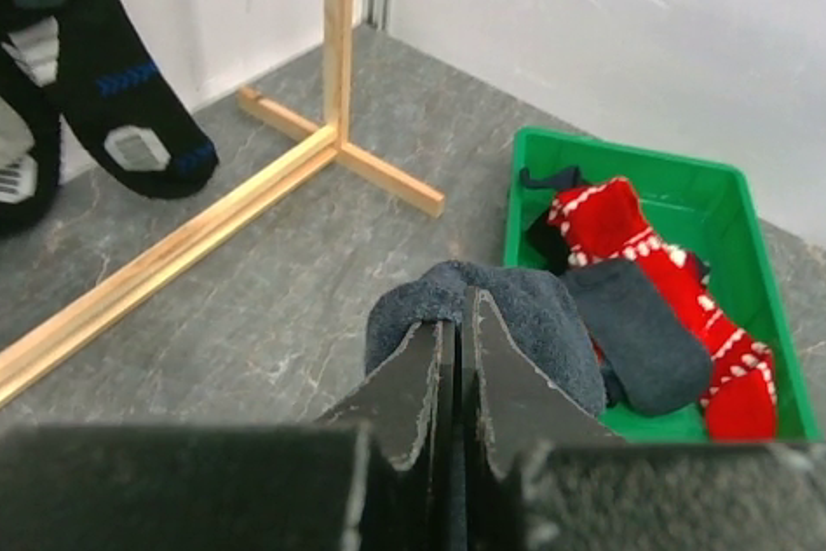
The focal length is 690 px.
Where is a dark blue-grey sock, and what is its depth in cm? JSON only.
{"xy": [661, 367], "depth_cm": 53.8}
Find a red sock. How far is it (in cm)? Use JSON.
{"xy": [600, 220], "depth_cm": 59.7}
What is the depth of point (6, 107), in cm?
51.9
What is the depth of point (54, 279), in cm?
56.7
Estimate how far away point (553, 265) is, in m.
0.647
